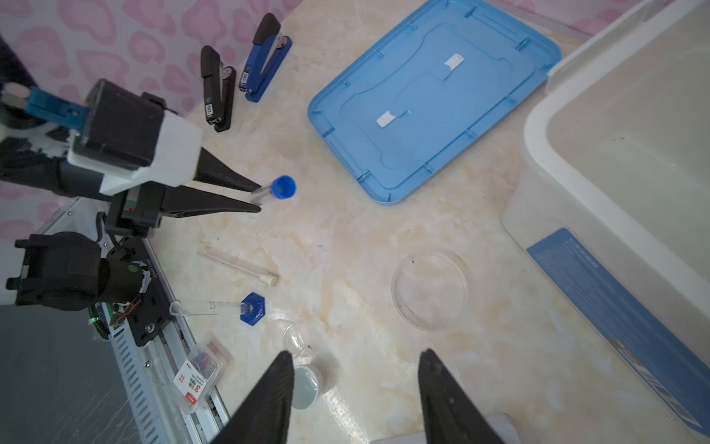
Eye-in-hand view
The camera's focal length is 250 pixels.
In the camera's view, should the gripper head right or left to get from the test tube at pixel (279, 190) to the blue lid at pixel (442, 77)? right
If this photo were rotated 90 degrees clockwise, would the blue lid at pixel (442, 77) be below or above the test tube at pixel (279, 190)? below
